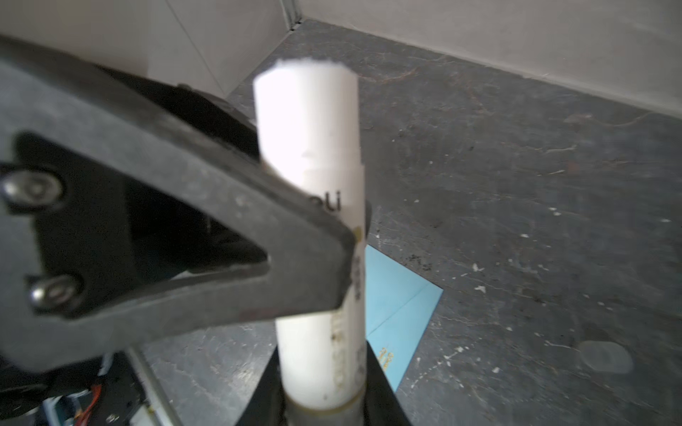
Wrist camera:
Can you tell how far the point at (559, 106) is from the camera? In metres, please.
0.374 m
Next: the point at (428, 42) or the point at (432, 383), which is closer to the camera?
the point at (432, 383)
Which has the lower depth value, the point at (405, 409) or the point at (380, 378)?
the point at (380, 378)
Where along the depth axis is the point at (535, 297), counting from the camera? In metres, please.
0.280 m
